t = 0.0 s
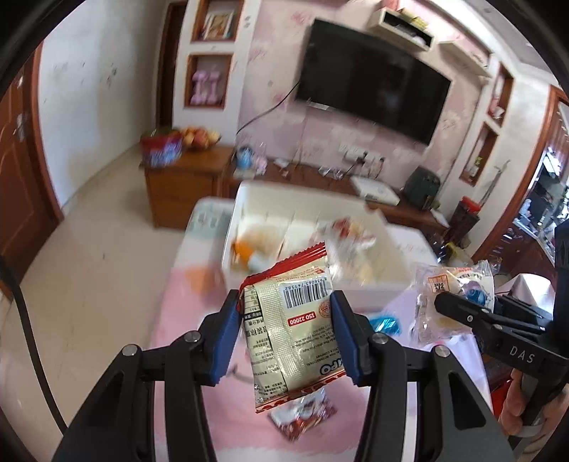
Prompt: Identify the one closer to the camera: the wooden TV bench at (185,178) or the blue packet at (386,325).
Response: blue packet

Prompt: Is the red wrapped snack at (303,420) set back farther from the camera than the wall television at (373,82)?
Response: No.

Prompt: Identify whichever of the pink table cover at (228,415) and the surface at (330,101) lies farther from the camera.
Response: surface at (330,101)

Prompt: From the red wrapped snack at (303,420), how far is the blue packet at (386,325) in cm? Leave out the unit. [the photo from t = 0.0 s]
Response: 20.7

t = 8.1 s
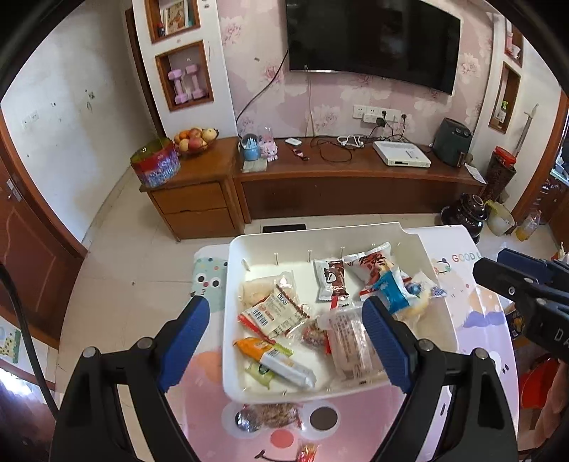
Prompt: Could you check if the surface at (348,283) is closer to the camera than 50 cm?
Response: Yes.

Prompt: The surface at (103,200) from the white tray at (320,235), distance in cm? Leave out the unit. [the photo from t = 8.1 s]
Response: 227.4

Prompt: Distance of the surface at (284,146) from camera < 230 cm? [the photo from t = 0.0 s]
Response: Yes.

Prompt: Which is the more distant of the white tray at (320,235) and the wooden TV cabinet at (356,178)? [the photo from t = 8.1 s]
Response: wooden TV cabinet

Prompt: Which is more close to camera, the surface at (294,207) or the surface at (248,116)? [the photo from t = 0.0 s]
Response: surface at (294,207)

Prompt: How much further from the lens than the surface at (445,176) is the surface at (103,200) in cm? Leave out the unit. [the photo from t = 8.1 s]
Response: 56.2

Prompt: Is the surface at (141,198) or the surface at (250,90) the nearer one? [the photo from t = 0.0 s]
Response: surface at (250,90)

